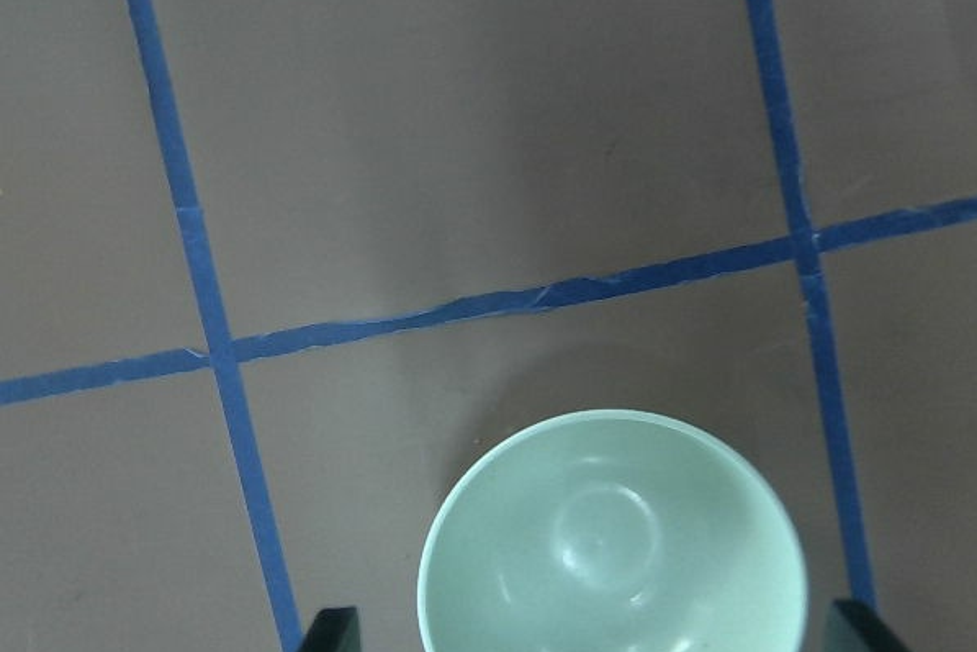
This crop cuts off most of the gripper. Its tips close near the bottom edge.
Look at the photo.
Query: Measured only along the gripper's pointing direction, how far away from the fingertips is the green bowl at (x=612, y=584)? I need it in cm. Number only.
Result: 15
Query: Horizontal alignment with the green bowl requires moving which way, left or right?
Result: right
